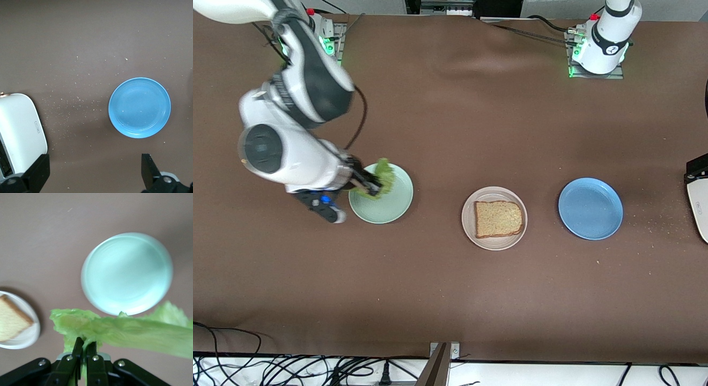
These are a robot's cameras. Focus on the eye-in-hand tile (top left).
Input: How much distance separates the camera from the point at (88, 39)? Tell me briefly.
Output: 48.6 centimetres, roughly.
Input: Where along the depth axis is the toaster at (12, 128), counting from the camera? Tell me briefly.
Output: 37.8 centimetres from the camera.
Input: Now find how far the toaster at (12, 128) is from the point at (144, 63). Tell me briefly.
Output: Around 41.1 centimetres, point to point.
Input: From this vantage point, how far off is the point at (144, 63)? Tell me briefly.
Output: Somewhere near 48.9 centimetres.
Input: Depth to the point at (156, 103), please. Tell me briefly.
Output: Looks like 49.5 centimetres.
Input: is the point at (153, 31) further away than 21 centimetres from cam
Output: yes
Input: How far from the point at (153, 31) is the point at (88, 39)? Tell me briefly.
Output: Just about 20.4 centimetres.
